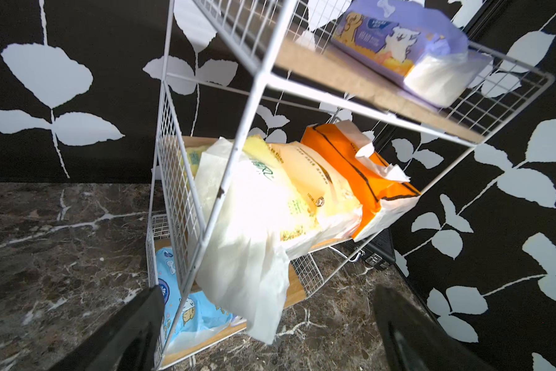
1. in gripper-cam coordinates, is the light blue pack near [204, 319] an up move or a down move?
Down.
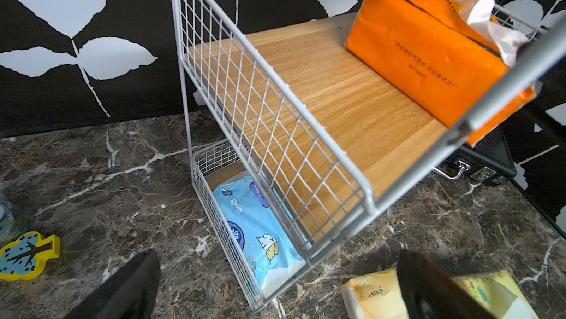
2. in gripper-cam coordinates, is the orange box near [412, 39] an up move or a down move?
Up.
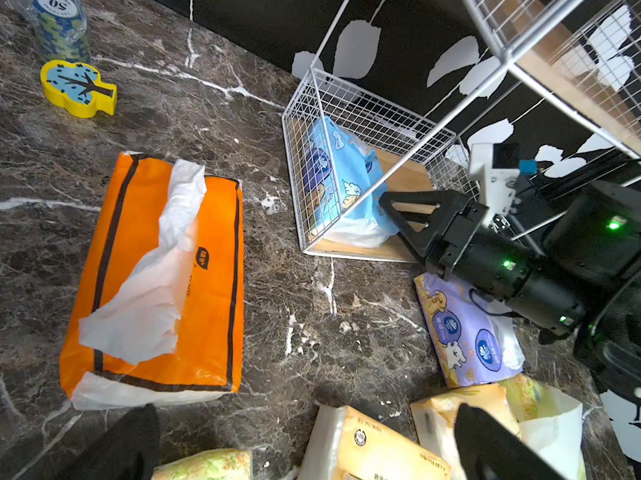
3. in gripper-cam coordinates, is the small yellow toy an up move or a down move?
Up.
